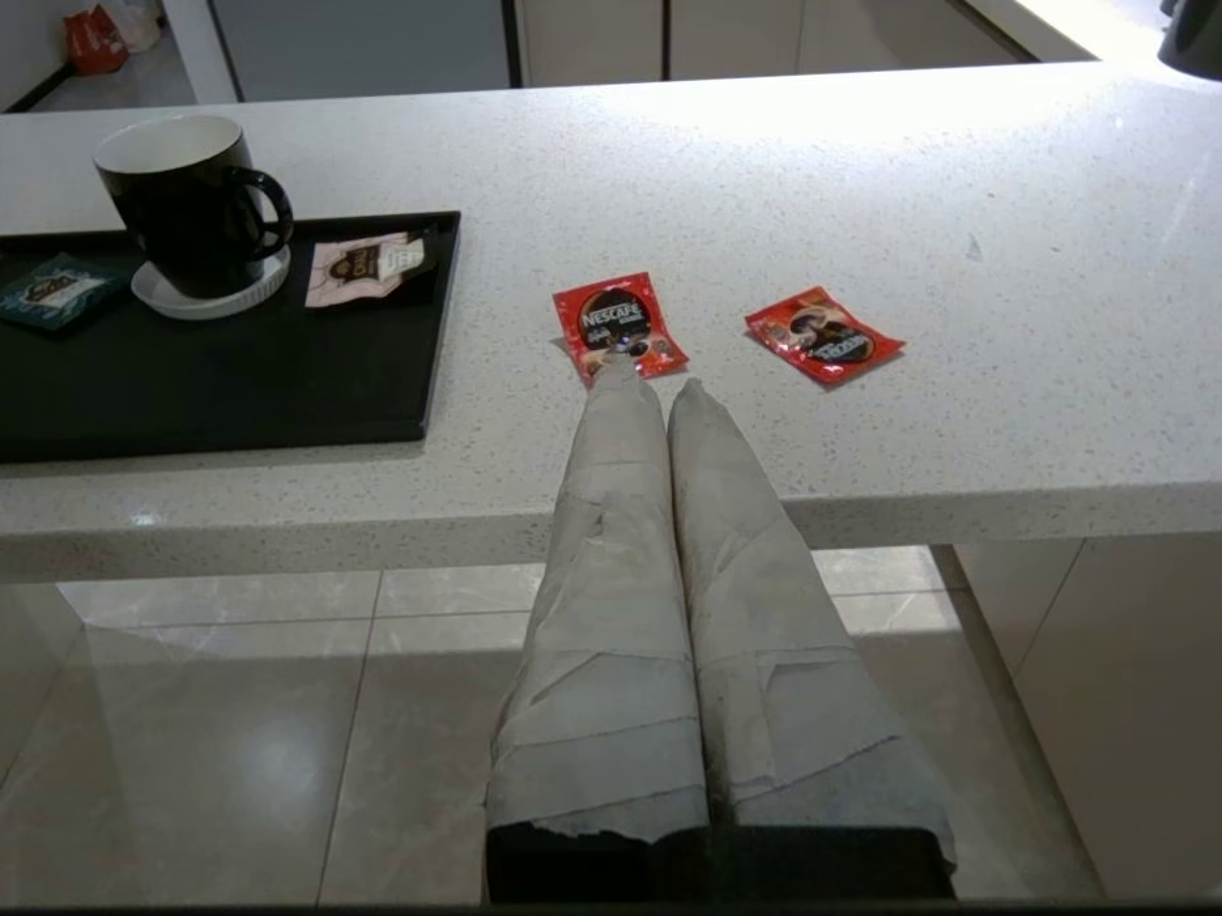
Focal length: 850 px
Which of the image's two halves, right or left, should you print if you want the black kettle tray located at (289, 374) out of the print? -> right
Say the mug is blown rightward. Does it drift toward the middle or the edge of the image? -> the middle
